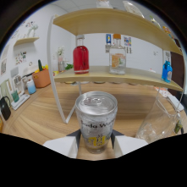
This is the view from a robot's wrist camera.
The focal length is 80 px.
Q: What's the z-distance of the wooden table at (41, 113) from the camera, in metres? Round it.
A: The depth is 0.26 metres.
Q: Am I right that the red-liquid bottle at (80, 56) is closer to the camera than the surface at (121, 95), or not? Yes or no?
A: yes
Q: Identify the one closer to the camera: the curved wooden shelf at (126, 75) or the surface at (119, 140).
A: I'd say the surface at (119, 140).
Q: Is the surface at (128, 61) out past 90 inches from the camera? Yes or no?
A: no
